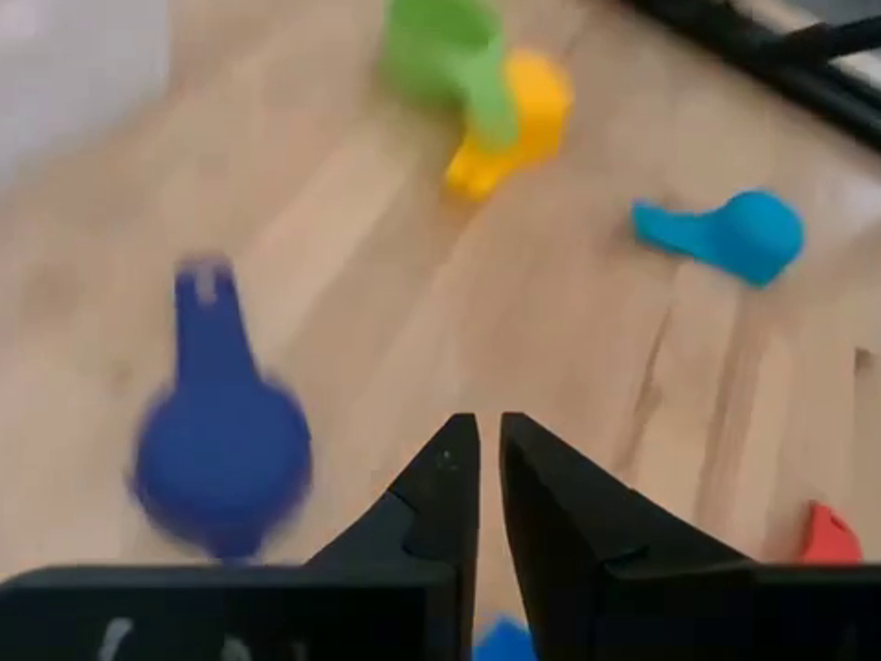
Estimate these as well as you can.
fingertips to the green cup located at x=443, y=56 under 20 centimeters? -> no
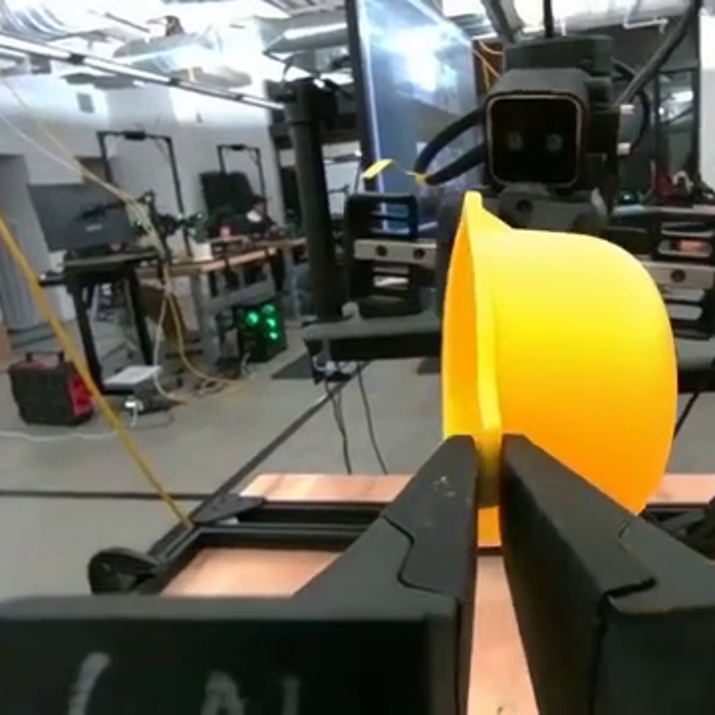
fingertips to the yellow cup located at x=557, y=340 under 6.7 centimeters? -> yes
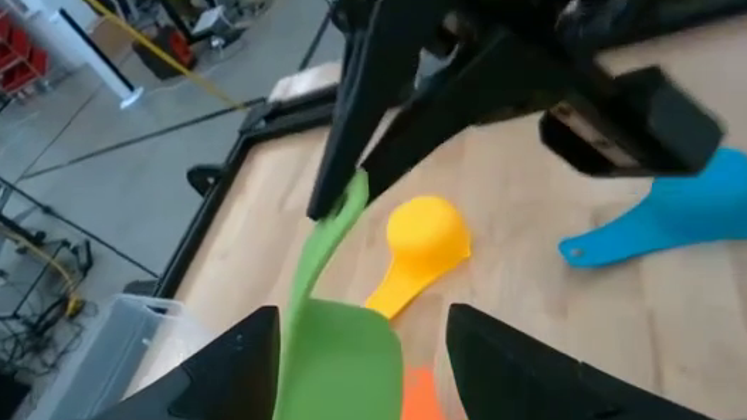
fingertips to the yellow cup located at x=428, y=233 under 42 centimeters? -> yes
